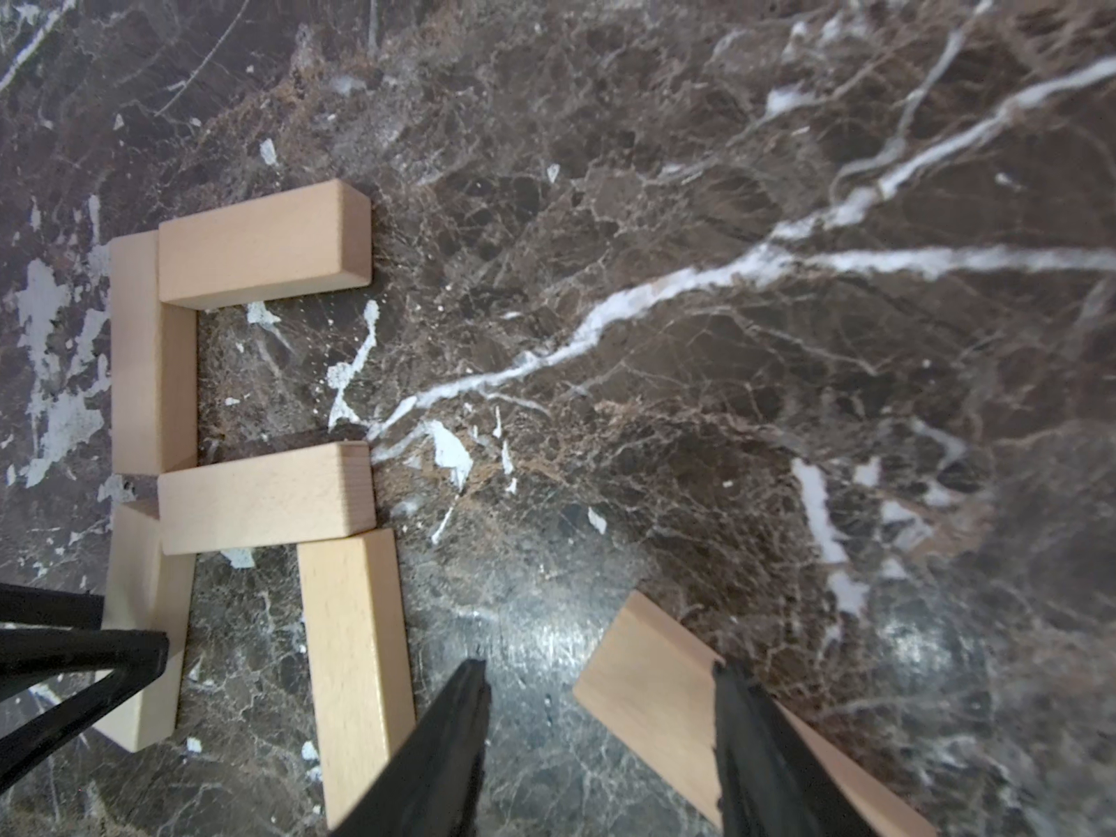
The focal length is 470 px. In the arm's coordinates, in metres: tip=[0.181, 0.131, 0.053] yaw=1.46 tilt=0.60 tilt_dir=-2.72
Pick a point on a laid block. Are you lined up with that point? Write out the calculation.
Laid block: pixel (279, 245)
Going straight down, the gripper lands at: (637, 631)
Error right in the image ≈ -0.125 m
Error up in the image ≈ 0.107 m
Image right, in the arm's axes = (cos(yaw), sin(yaw)) = (cos(1.46), sin(1.46)) = (0.111, 0.994)
Image up, in the arm's axes = (-sin(yaw), cos(yaw)) = (-0.994, 0.111)
Move = error right × image right + error up × image up = -0.125 × (0.111, 0.994) + 0.107 × (-0.994, 0.111) = (-0.120, -0.112) m
Goal = tip + move = (0.181, 0.131) + (-0.120, -0.112) = (0.061, 0.019) m
Length of the move = √((-0.120)² + (-0.112)²) = 0.164 m
Lined up (within 0.02 m)? 0.164 ≥ 0.02, so no
